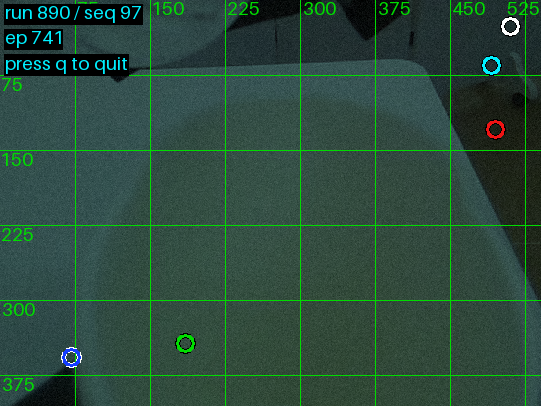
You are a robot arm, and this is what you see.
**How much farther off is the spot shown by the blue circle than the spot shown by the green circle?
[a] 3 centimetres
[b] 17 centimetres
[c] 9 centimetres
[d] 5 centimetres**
[b] 17 centimetres

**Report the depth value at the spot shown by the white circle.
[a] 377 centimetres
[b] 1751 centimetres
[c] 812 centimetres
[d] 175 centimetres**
[d] 175 centimetres

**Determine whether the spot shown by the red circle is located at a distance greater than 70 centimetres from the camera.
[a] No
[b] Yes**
[b] Yes

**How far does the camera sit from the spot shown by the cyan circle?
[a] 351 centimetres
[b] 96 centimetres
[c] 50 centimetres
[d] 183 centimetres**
[d] 183 centimetres

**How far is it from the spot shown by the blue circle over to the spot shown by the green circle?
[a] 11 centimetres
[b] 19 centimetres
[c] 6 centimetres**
[b] 19 centimetres

